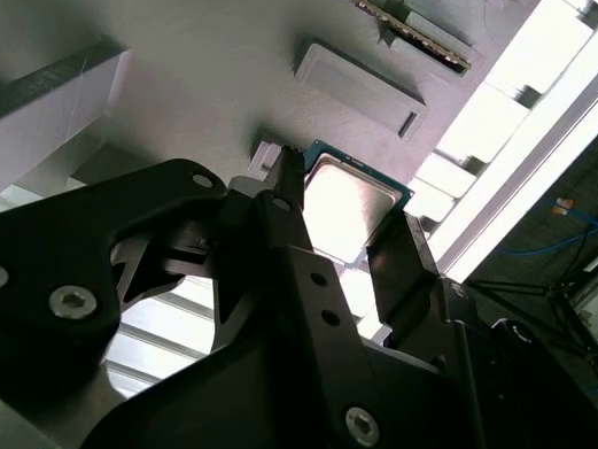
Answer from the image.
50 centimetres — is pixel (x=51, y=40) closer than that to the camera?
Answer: Yes.
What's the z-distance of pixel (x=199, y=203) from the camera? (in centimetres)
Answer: 10.8 centimetres.
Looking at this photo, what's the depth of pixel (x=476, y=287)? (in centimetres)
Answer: 124.6 centimetres.
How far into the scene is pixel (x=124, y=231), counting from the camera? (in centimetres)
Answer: 8.9 centimetres.
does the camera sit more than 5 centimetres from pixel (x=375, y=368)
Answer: Yes.
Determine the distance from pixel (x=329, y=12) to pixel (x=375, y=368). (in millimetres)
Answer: 154 millimetres.
